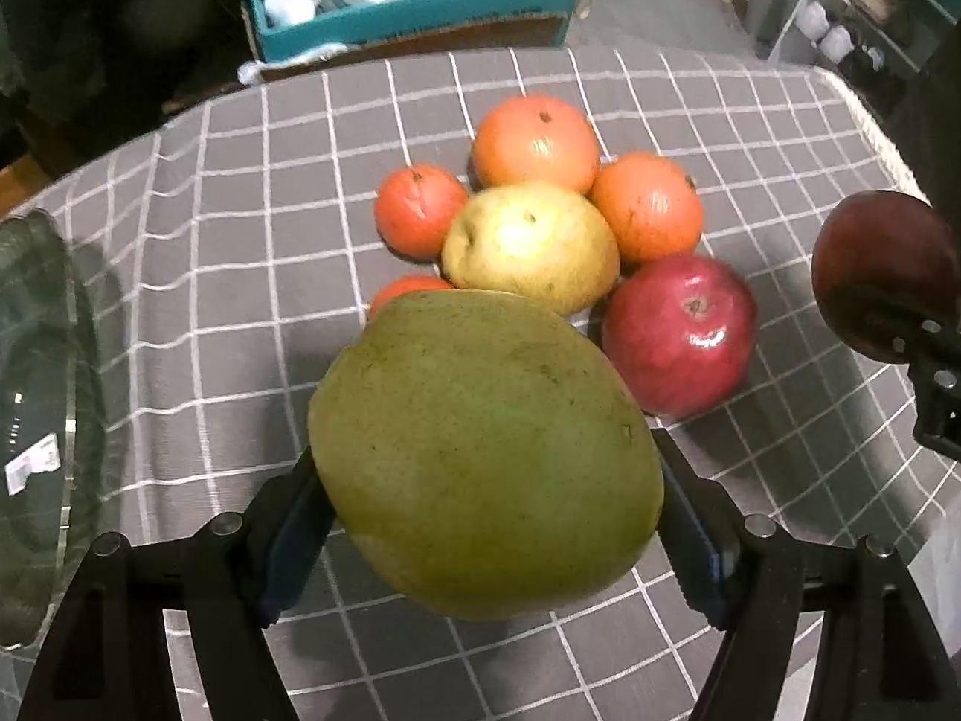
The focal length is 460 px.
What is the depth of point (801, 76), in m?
0.307
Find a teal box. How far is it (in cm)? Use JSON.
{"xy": [419, 9], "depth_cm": 36.4}
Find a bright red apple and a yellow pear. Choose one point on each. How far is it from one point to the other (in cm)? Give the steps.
Bright red apple: pixel (679, 333), depth ≈ 16.8 cm
Yellow pear: pixel (530, 254), depth ≈ 16.8 cm
Gap in the image plane ≈ 6.6 cm
Depth gap = 16.8 − 16.8 = 0.0 cm
Distance = √(gap in the image plane² + depth gap²) = √(6.6² + 0.0²) = 6.6 cm
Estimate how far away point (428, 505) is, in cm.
6.9
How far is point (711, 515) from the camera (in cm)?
7.2
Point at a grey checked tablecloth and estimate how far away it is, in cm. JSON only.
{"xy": [233, 224], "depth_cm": 20.7}
